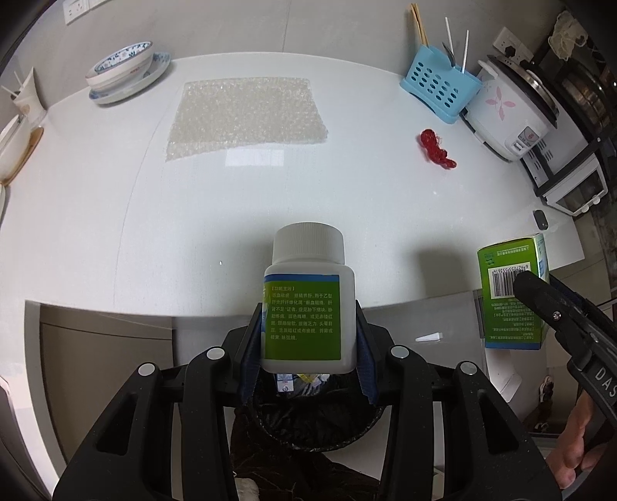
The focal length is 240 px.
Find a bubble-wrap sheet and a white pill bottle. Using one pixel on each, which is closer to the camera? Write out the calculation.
Bubble-wrap sheet: pixel (223, 113), depth ~ 29.3 cm
White pill bottle: pixel (309, 286), depth ~ 9.5 cm
Compare the depths: 9.5 < 29.3
Closer to the camera: white pill bottle
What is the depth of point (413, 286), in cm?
24.7
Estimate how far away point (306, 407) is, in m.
0.519
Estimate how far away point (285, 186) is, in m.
0.263
